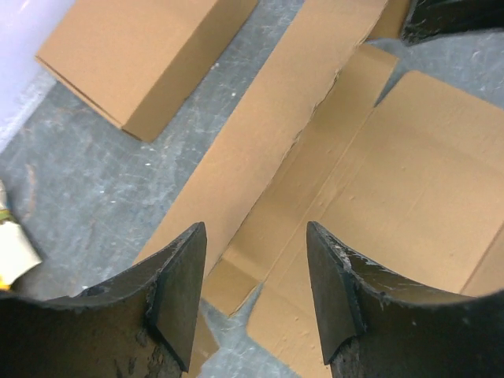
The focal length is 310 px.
If this photo were cropped to just its right half, would most of the cardboard @ x=134, y=58 survive the crop?

no

Swinging the camera to the right, is the cardboard @ x=134, y=58 lost from view earlier or later than the middle of the current shot?

earlier

Suppose the box @ x=402, y=173 moved straight down the image without any sideways drift. Would it end up in the left half of the frame?

no

